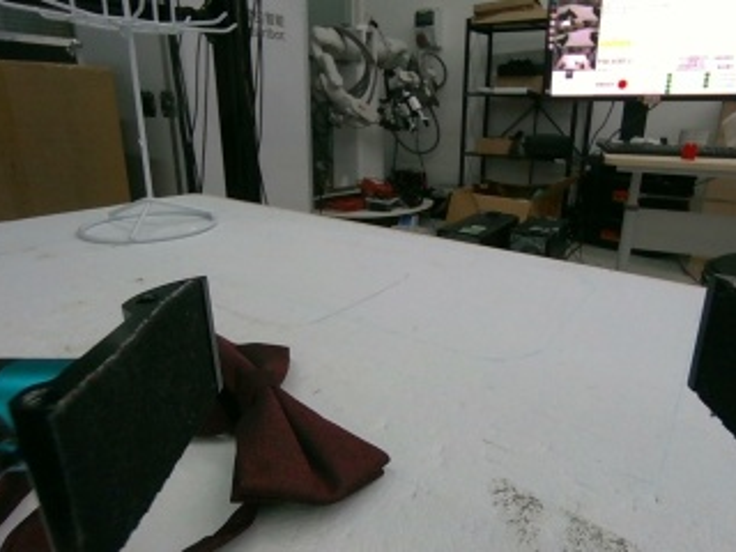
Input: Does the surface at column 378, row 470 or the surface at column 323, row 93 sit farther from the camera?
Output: the surface at column 323, row 93
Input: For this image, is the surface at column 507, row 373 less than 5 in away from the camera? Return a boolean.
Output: false
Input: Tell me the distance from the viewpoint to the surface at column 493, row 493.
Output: 7.0 in
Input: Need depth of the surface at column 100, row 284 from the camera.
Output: 15.5 in
